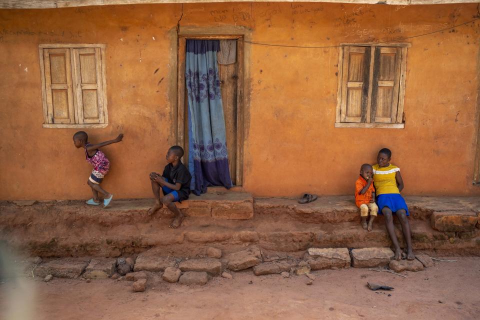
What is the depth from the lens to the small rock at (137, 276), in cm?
446.9
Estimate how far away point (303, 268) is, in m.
4.582
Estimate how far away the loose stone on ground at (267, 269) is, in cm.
455.1
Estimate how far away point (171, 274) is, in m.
4.402
